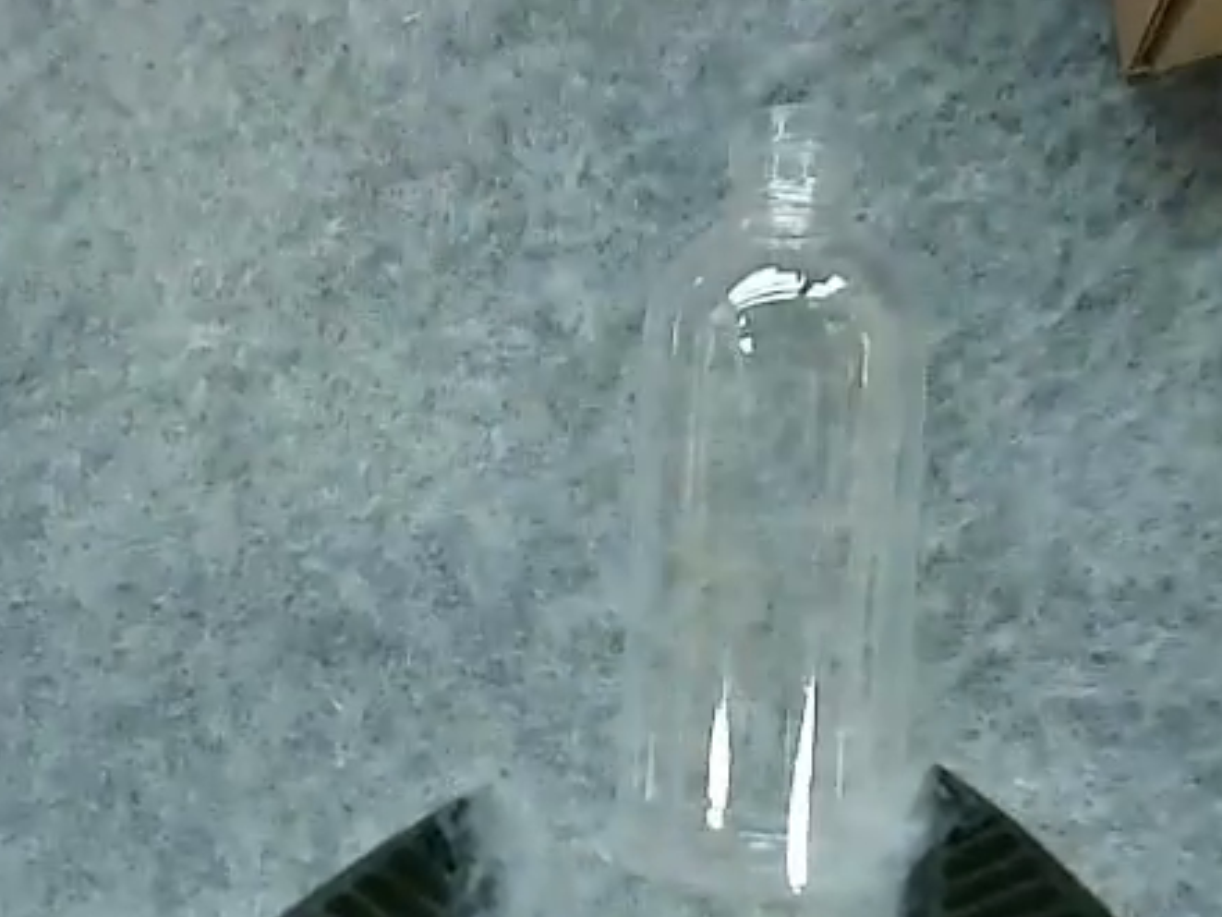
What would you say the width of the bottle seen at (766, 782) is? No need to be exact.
~5 cm

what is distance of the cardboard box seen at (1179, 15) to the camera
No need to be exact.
~17 cm

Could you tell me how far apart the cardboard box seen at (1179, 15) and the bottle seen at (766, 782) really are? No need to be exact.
~12 cm

